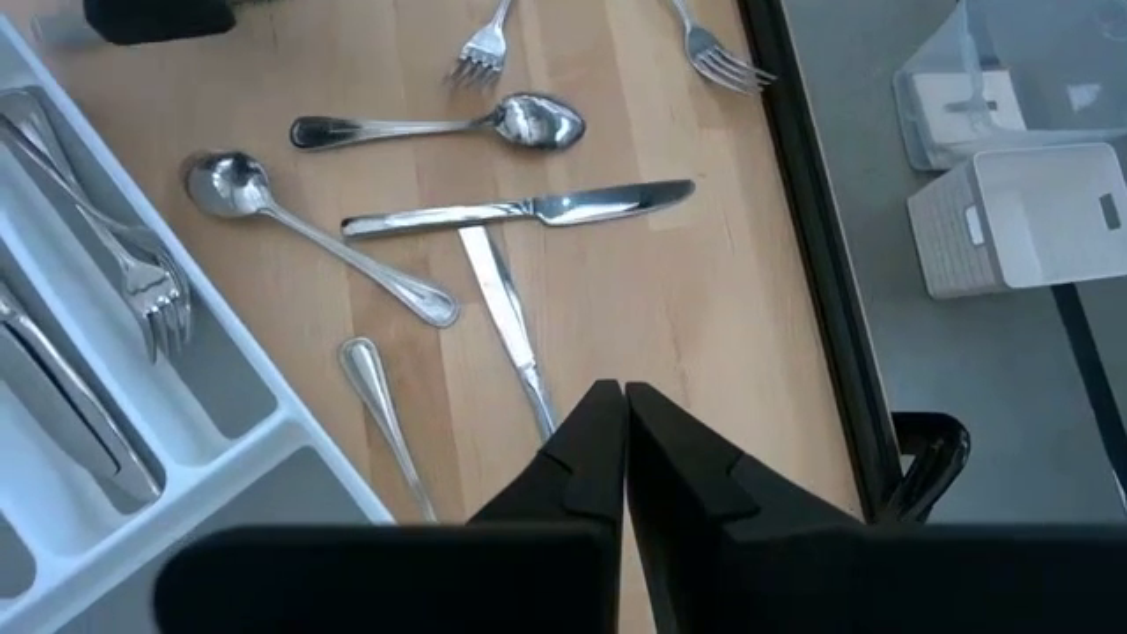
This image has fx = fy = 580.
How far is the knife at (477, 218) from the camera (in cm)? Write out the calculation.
Physical size: about 21.7 cm
Edge pixels: (344, 234), (689, 194)
Size in the image = sqrt((689 - 344)^2 + (234 - 194)^2) = 347 px
Depth = focal length * physical size / size in the image = 580 * 21.7 / 347 = 36.3 cm
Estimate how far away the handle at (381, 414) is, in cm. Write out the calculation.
Physical size: about 9.8 cm
Edge pixels: (352, 341), (417, 502)
Size in the image = sqrt((417 - 352)^2 + (502 - 341)^2) = 174 px
Depth = focal length * physical size / size in the image = 580 * 9.8 / 174 = 32.7 cm
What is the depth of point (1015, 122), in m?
1.452
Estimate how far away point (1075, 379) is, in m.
1.381
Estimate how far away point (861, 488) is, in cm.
35.7
